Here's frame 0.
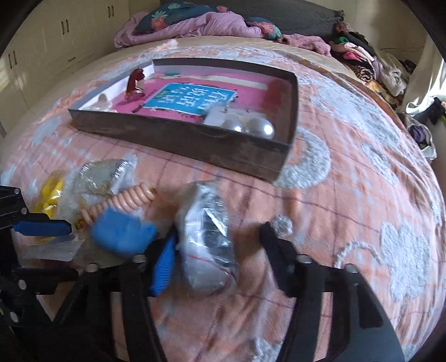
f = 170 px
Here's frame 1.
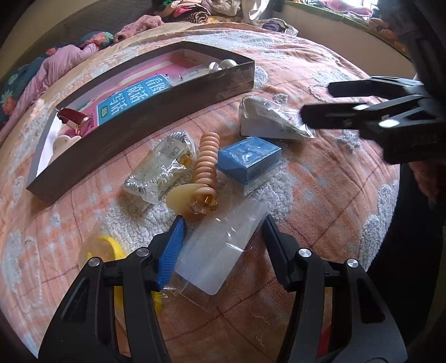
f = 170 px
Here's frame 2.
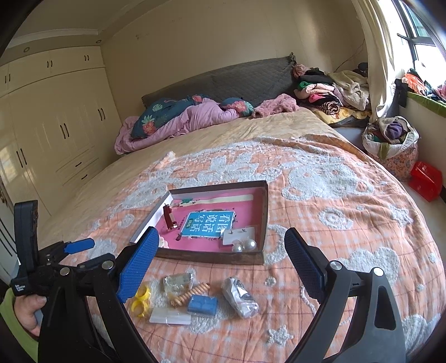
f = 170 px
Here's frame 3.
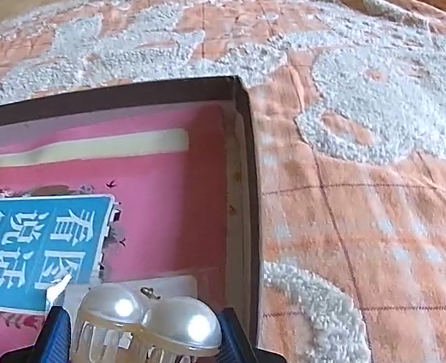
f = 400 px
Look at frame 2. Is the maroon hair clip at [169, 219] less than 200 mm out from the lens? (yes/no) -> no
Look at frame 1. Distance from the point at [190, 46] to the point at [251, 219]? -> 336 mm
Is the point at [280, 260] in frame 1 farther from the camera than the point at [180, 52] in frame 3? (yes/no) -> no
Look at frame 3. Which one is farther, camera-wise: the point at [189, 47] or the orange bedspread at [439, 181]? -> the point at [189, 47]
